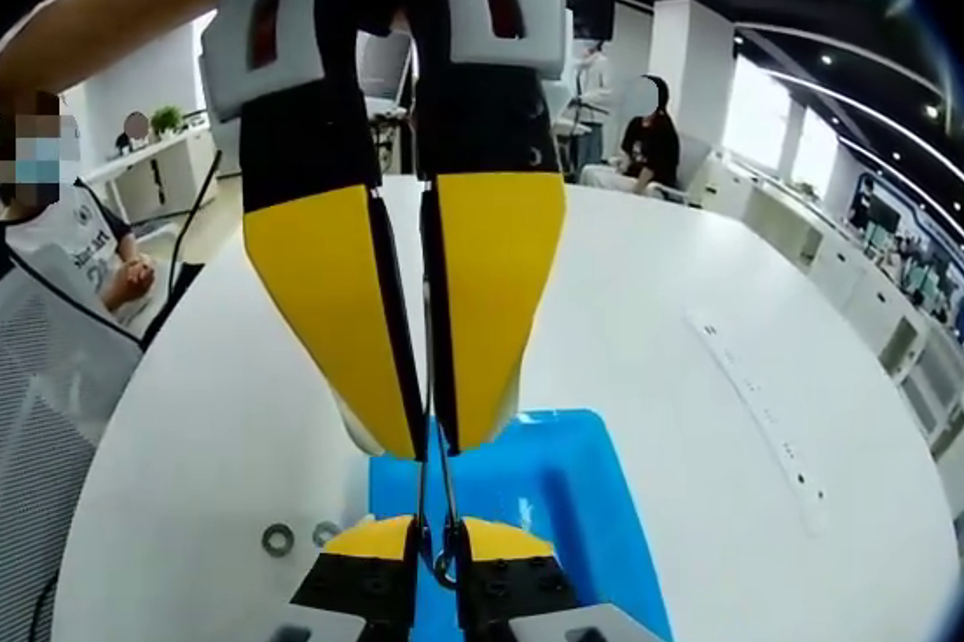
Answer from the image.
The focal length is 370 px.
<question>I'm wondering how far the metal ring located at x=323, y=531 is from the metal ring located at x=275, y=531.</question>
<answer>Approx. 3.0 centimeters</answer>
